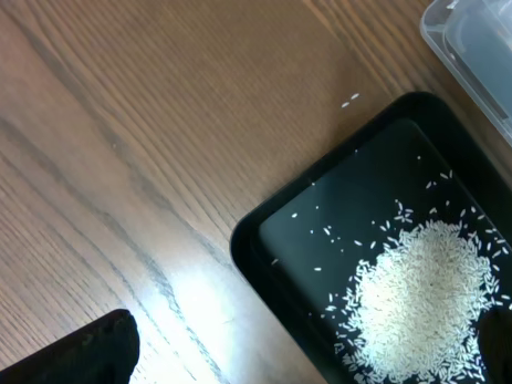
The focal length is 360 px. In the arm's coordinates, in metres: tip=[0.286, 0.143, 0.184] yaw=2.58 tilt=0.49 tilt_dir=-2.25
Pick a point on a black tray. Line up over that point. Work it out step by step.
Black tray: pixel (411, 145)
Where the gripper would land: (289, 250)
Gap right in the picture: about 0.098 m
Gap up in the picture: about 0.084 m
Picture right, in the arm's axes = (cos(yaw), sin(yaw)) = (cos(2.58), sin(2.58)) = (-0.846, 0.533)
Picture up, in the arm's axes = (-sin(yaw), cos(yaw)) = (-0.533, -0.846)
Move = gap right * picture right + gap up * picture up = 0.098 * (-0.846, 0.533) + 0.084 * (-0.533, -0.846) = (-0.128, -0.019) m
Target = tip + move = (0.286, 0.143) + (-0.128, -0.019) = (0.158, 0.124) m
Distance to move = sqrt((-0.128)^2 + (-0.019)^2) = 0.129 m
Lined up already (within 0.02 m)? 0.129 >= 0.02, so no
